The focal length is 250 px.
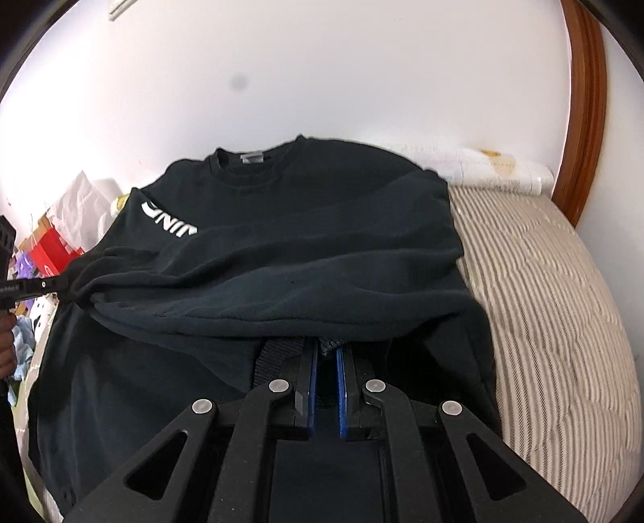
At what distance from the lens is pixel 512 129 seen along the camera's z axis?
10.48 inches

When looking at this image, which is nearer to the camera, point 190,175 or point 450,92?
point 450,92

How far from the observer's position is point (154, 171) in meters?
0.417

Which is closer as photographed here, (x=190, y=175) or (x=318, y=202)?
(x=318, y=202)

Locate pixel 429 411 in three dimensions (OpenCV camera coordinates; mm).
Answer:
(35, 46, 69)

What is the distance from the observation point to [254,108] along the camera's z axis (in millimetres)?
321

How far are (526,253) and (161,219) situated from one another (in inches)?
19.32

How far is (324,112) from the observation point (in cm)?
31.9

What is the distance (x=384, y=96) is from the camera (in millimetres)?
287

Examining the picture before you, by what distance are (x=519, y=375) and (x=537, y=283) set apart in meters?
0.102

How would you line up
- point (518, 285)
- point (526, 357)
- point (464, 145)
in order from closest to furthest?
point (526, 357), point (518, 285), point (464, 145)

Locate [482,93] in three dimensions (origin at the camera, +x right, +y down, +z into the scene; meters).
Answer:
(0.238, -0.274, 0.242)

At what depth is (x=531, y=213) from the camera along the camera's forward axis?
0.248 metres

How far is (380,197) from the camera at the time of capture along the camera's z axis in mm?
265

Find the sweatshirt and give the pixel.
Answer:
(322, 249)

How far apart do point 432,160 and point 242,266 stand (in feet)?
0.931

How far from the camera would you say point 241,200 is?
0.314 m

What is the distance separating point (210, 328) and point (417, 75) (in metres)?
0.392
